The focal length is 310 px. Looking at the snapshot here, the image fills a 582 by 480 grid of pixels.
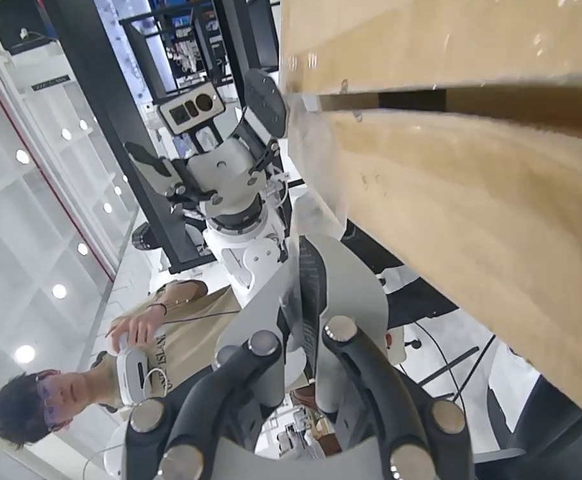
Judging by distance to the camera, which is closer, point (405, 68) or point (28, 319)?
point (405, 68)

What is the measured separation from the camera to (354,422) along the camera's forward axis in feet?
0.248

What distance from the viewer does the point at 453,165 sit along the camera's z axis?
128mm

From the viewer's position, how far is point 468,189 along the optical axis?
0.125 m

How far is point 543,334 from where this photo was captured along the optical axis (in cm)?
11.4

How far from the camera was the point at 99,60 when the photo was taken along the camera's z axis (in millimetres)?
683

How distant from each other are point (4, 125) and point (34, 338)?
2739 mm

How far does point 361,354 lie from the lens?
75mm

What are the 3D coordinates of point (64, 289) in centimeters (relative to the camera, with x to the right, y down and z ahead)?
(-303.2, 67.5, 429.3)

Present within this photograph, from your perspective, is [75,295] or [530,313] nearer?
[530,313]

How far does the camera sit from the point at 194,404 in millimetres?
69

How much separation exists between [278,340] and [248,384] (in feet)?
0.043

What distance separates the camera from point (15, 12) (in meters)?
2.272

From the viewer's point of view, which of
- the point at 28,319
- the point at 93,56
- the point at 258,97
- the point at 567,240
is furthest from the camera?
the point at 28,319

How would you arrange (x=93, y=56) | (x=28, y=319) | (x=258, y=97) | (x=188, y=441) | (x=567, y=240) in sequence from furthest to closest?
(x=28, y=319)
(x=93, y=56)
(x=258, y=97)
(x=567, y=240)
(x=188, y=441)

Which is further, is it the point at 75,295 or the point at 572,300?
the point at 75,295

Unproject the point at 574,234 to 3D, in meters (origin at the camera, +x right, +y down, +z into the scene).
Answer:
(0.087, -0.001, 0.086)

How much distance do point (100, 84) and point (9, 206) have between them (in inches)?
174.83

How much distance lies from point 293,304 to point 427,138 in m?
0.097

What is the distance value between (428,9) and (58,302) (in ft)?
17.011

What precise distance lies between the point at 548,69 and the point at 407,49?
6.1 cm

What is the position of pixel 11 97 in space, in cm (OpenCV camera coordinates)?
(-347.1, -175.8, 384.2)

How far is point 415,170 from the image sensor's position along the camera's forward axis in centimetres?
15.7
